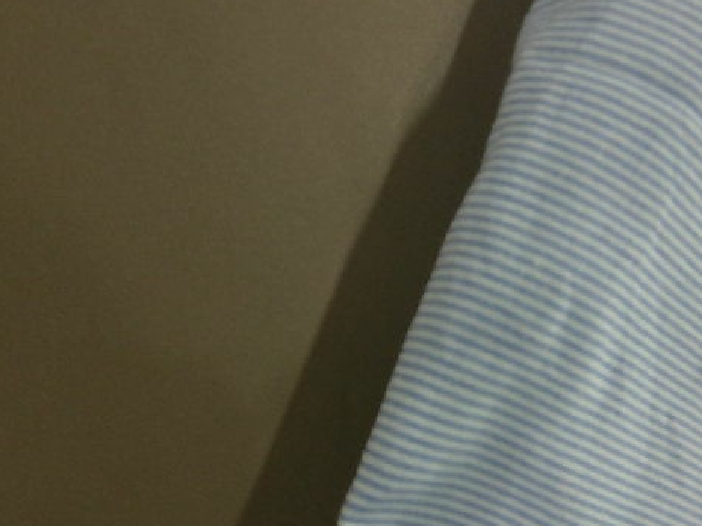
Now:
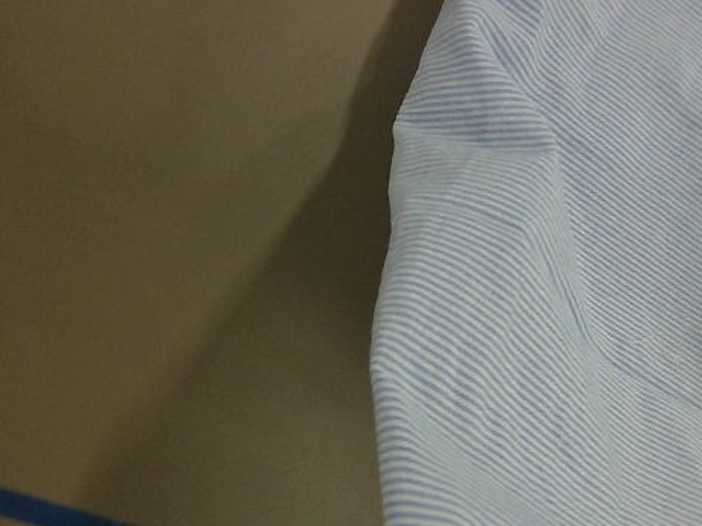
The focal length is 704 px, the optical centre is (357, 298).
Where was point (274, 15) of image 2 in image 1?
out of view
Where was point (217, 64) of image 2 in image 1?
[239, 4]
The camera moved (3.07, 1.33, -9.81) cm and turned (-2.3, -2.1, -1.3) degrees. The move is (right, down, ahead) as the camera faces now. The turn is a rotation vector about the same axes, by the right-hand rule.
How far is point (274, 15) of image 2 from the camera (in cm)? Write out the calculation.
In image 1: out of view, so can't triangulate
Estimated depth ≈ 24.8 cm
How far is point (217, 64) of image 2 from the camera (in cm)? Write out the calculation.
In image 1: (239, 4)
Lens distortion: small
With the camera's turn undone = (239, 4) rotated by (2.3, 2.1, 1.3) degrees = (271, -30)
Parallax in y = -30 − 64 = -94 px
Pixels from centre = -30 − 298 = -328 px
Depth = (focal length × move down − pixels from centre × move ahead) / parallax = (704 × 1.33 − (-328) × (-9.81)) / (-94) = (936.32 − 3217.68) / (-94) = -2281.36 / (-94) = 24.3 cm
